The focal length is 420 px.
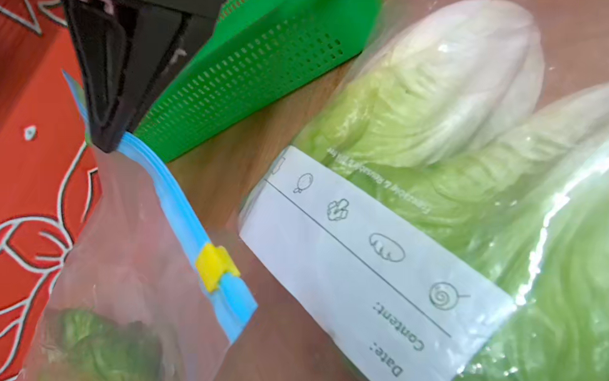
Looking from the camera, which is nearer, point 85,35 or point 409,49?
point 85,35

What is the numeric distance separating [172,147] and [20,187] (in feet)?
0.747

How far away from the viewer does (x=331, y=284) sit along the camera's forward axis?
7.08 inches

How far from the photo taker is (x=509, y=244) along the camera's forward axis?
6.72 inches

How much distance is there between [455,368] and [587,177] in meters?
0.079

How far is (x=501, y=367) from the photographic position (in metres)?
0.157

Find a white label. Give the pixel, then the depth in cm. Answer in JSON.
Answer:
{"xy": [369, 273], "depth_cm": 17.5}

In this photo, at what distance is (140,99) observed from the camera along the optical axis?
0.186 m

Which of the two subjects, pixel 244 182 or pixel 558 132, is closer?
pixel 558 132

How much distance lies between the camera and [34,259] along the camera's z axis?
0.512 metres

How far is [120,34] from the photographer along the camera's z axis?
172mm

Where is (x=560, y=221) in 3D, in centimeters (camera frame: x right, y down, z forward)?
(8.6, 1.1, 17.3)

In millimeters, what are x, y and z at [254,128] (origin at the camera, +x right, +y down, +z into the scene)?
(-55, -61, 446)

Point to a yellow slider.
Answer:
(216, 267)

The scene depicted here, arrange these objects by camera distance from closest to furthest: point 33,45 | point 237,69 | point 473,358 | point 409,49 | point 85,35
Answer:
1. point 473,358
2. point 85,35
3. point 409,49
4. point 237,69
5. point 33,45

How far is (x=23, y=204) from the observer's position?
0.501 m

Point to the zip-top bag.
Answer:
[155,233]

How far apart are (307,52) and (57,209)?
0.404m

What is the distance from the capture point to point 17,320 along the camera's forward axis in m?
0.495

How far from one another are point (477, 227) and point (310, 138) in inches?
3.66
